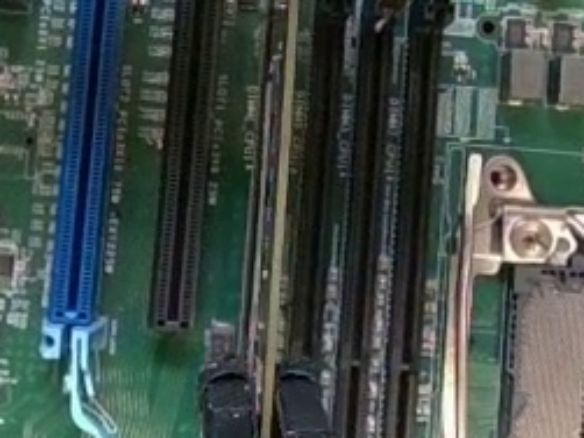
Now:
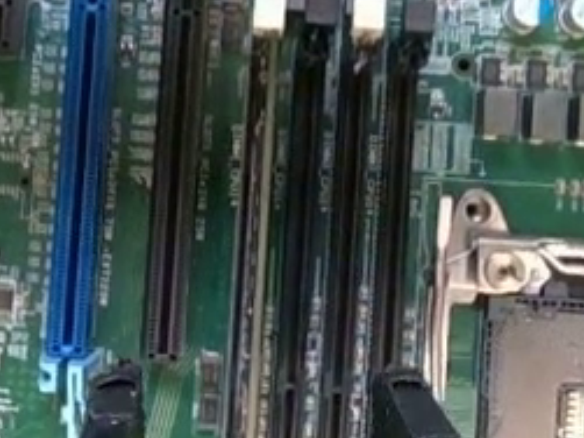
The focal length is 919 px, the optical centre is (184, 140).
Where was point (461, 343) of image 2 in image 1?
[485, 316]
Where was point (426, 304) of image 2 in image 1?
[449, 274]
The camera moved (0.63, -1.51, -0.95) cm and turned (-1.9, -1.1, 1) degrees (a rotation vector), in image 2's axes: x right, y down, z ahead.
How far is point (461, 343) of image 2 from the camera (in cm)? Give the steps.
Same point in image 1: (485, 316)
Lens distortion: small
Without the rotation = (485, 316) rotated by (1.9, 1.1, -1) degrees = (506, 280)
Parallax in y = 280 - 343 = -63 px
Pixels from centre = 280 - 140 = 140 px
Depth = (focal length * move down - pixels from centre * move ahead) / parallax = (919 * (-1.51) - 140 * (-0.95)) / (-63) = (-1387.69 - (-133)) / (-63) = -1254.69 / (-63) = 19.9 cm
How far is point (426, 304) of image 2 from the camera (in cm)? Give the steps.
Same point in image 1: (449, 274)
Lens distortion: small
Without the rotation = (449, 274) rotated by (1.9, 1.1, -1) degrees = (469, 239)
Parallax in y = 239 - 304 = -65 px
Pixels from centre = 239 - 140 = 99 px
Depth = (focal length * move down - pixels from centre * move ahead) / parallax = (919 * (-1.51) - 99 * (-0.95)) / (-65) = (-1387.69 - (-94.05)) / (-65) = -1293.64 / (-65) = 19.9 cm
